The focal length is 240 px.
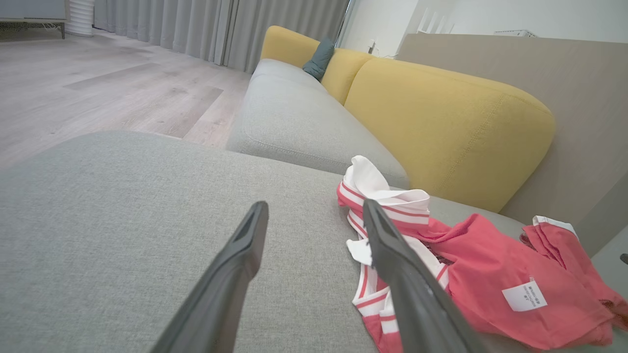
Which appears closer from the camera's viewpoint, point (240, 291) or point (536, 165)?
point (240, 291)

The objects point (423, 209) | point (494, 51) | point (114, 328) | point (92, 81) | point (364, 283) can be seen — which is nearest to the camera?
point (114, 328)

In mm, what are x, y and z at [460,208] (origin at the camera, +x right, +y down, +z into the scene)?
(341, 49, 553)

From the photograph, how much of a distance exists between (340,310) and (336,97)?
173.2cm

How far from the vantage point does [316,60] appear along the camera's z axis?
229.5 centimetres

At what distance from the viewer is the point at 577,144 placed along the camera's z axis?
65.7 centimetres

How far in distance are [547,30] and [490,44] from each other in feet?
0.937

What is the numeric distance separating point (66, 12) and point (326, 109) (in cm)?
275.6

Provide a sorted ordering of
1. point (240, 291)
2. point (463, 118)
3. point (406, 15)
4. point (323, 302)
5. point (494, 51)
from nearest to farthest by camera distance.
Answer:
point (240, 291) → point (323, 302) → point (463, 118) → point (494, 51) → point (406, 15)

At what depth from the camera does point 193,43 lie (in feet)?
10.157

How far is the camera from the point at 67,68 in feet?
4.801

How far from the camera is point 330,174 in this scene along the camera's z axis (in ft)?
1.572

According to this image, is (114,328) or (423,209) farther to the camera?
(423,209)

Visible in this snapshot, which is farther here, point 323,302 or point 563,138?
point 563,138

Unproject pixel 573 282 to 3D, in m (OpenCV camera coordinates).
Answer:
(0.331, 0.122, 0.286)

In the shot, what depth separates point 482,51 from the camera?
1040 millimetres

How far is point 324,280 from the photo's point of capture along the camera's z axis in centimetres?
24.2

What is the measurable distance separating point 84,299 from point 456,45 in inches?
62.94

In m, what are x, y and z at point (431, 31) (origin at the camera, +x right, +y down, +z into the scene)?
(0.827, -1.104, 1.655)

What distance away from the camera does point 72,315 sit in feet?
0.506

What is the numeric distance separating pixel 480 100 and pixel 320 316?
2.392ft

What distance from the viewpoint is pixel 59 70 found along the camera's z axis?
1.390m

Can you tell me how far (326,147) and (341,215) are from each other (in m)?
0.370
